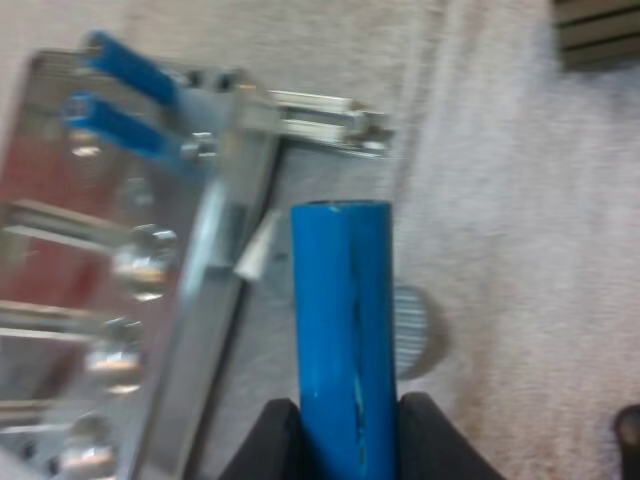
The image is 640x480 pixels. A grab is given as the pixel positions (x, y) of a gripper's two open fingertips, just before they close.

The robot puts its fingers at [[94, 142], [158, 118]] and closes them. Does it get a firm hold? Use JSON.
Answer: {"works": true}

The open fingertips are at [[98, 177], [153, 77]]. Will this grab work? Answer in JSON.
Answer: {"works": false, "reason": "blocked"}

